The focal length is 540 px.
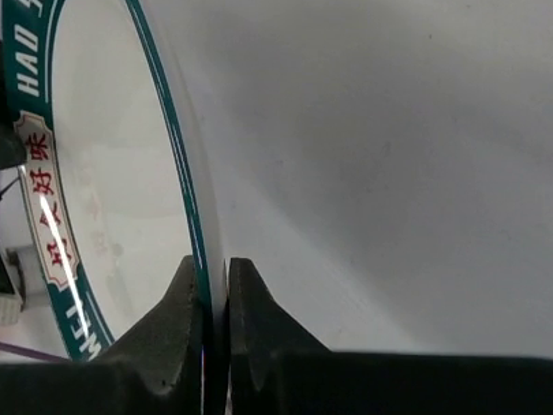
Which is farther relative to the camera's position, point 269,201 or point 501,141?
point 269,201

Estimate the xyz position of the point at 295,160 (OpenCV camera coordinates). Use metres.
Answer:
(0.010, -0.027, 0.312)

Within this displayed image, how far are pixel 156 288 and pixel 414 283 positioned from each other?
0.129 m

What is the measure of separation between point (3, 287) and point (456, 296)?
1.238 feet

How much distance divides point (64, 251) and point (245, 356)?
190 mm

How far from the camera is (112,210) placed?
0.214m

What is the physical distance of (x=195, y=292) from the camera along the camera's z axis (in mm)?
112

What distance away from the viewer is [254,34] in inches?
12.71

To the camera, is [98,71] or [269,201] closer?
[98,71]

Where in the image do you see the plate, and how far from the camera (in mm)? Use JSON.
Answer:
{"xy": [112, 127], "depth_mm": 199}

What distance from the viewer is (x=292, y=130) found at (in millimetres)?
311

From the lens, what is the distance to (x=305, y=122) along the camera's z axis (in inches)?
11.95

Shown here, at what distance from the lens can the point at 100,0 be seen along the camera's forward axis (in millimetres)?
171

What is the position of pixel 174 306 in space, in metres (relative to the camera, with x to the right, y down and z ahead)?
(-0.020, 0.019, 0.104)

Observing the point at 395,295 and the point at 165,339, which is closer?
the point at 165,339

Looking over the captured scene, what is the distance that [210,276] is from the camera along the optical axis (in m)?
0.109

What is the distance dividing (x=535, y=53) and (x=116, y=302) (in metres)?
0.194

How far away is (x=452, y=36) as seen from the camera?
234 millimetres
